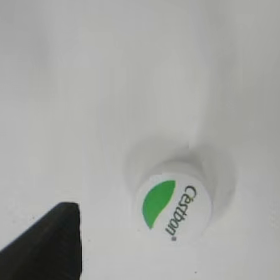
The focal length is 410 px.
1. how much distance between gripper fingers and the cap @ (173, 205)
~31 mm
